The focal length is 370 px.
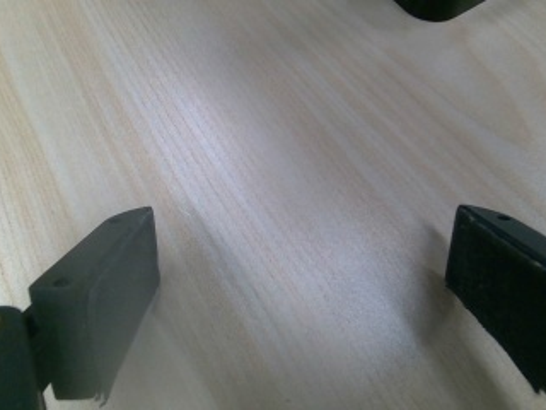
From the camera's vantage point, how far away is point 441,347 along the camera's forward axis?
0.309ft

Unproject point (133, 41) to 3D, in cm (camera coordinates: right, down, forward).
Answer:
(-5.1, -5.9, 13.4)

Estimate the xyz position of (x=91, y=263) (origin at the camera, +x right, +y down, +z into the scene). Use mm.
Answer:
(-32, 10, 65)

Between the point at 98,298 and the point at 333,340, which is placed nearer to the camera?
the point at 98,298

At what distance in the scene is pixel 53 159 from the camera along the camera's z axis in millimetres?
116

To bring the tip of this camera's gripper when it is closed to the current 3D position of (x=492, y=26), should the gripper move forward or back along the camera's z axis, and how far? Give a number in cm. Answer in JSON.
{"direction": "forward", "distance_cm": 2.2}

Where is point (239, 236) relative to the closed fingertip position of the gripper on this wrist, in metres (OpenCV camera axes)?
(-0.018, 0.003, -0.007)

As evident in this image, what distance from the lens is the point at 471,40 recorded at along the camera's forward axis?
13.2 centimetres

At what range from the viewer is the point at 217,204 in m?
0.110

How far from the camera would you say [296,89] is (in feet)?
0.410

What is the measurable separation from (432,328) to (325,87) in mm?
81

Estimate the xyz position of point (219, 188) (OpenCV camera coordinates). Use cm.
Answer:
(-1.6, -0.5, 11.2)

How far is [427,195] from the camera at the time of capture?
0.110 m

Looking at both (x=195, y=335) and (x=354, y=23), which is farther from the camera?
(x=354, y=23)

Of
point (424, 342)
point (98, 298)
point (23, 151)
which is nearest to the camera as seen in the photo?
point (98, 298)

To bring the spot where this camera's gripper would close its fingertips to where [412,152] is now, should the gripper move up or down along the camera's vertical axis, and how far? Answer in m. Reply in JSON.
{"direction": "up", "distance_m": 0.023}

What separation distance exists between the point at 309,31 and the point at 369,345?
10.7cm

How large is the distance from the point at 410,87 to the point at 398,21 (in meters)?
0.031

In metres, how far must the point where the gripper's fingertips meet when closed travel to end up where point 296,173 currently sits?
0.016

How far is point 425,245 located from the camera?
10.4cm

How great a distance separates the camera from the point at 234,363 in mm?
93

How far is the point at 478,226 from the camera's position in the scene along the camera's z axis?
0.078 metres

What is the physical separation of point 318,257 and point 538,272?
0.052 metres

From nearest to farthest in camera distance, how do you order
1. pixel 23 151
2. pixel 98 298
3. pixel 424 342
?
pixel 98 298, pixel 424 342, pixel 23 151

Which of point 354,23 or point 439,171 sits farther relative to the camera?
point 354,23

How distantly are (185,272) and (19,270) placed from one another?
47 mm

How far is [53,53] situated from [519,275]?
15.5cm
